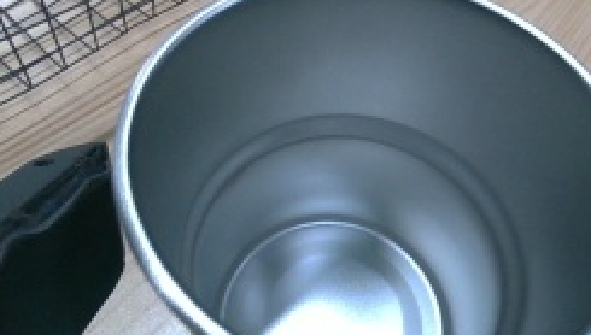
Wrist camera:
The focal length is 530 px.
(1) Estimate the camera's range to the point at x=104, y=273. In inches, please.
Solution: 3.6 inches
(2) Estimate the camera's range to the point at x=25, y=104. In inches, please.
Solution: 7.4 inches
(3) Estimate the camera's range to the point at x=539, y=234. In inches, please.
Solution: 4.1 inches
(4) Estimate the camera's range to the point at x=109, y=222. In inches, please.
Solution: 3.6 inches
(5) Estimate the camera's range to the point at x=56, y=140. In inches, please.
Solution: 7.1 inches
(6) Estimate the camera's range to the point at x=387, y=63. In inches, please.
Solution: 4.6 inches
